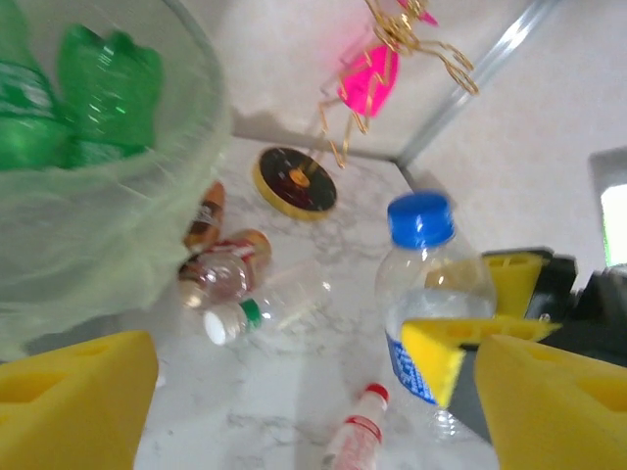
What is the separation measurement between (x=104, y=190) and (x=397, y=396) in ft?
1.563

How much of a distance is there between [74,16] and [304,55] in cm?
41.6

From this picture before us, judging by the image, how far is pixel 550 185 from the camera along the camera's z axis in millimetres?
709

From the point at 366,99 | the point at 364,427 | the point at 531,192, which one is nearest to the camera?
the point at 364,427

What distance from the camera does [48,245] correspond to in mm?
112

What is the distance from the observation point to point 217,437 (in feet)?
1.199

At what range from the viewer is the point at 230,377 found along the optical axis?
0.408 metres

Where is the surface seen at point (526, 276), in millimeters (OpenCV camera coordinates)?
(117, 24, 208)

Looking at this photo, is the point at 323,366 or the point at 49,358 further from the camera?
the point at 323,366

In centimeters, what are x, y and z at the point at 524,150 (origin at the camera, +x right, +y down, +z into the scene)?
(41.6, -16.3, 74.5)

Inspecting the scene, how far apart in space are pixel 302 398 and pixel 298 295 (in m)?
0.116

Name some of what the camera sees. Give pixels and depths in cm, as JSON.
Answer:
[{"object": "white cap", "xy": [216, 327], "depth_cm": 39.2}]

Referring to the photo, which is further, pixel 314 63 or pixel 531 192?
pixel 531 192

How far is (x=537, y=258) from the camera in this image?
0.698 ft

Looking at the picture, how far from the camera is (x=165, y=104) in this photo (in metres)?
0.240

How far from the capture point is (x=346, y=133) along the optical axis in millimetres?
811

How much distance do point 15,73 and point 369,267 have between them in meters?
0.528

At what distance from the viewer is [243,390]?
0.407m
